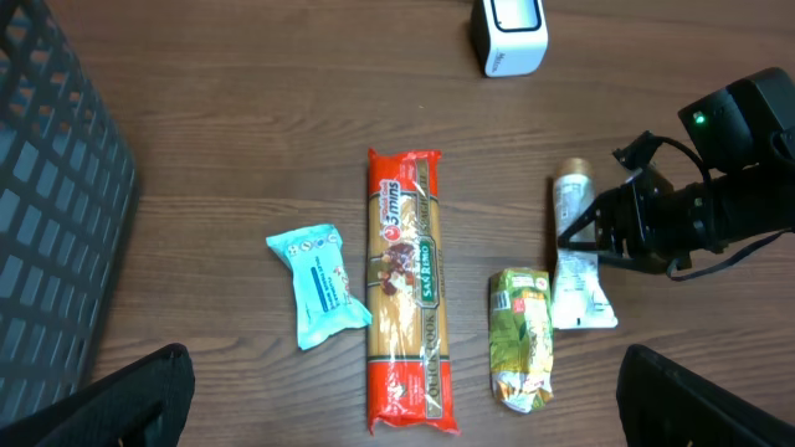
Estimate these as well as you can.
[INFO] the quick-cook pasta packet near [410, 380] L-R distance from jaws (cm; positive means right): 1.2
[INFO] wrist-cam vertical offset from the tool axis to the quick-cook pasta packet near [410, 380] (cm; use signs: + is up): -23.2
[INFO] the quick-cook pasta packet near [410, 380] approach depth from the fingertips (cm): 21.0
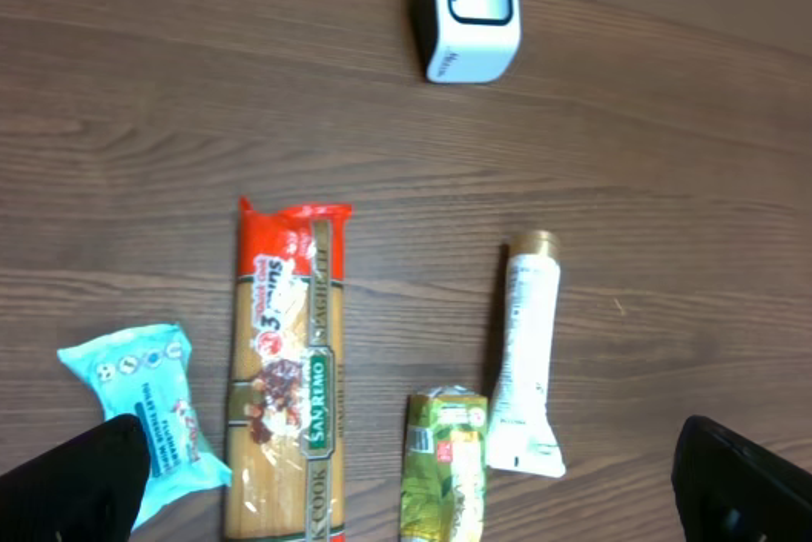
[INFO] the quick-cook pasta packet near [286, 498] L-R distance from jaws (cm; use signs: + is right): -7.9
[INFO] wrist-cam vertical offset from the tool axis to the quick-cook pasta packet near [286, 498] (cm; count up as positive): -22.0
[INFO] the quick-cook pasta packet near [286, 498] approach depth from the fingertips (cm): 16.5
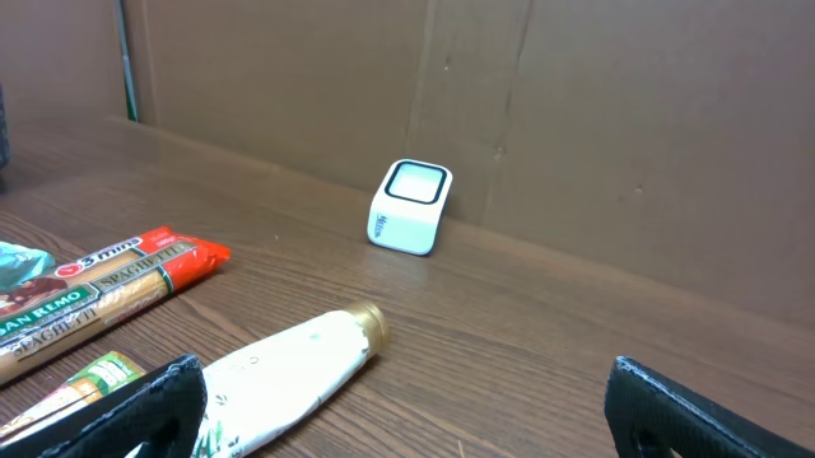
[INFO] the quick-cook pasta packet near [74, 300] L-R distance from jaws (cm; count right as positive): -26.2
[INFO] the quick-cook pasta packet near [74, 300] approach depth from the fingertips (cm): 19.7
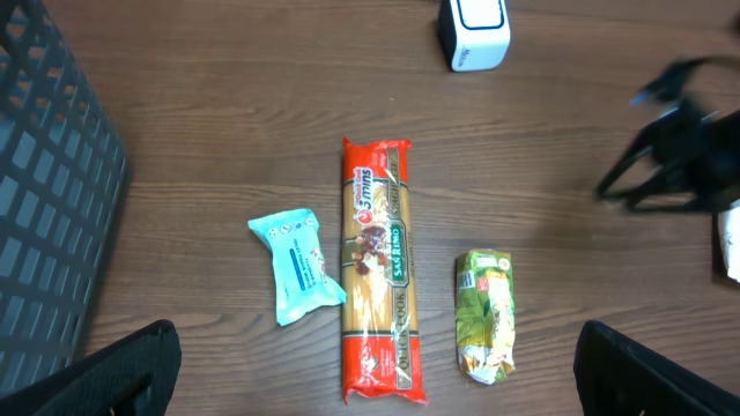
[INFO] the quick-cook pasta packet near [382, 354] L-R distance from jaws (cm; positive means right): 1.2
[INFO] the quick-cook pasta packet near [382, 354] approach depth from the fingertips (cm): 21.0
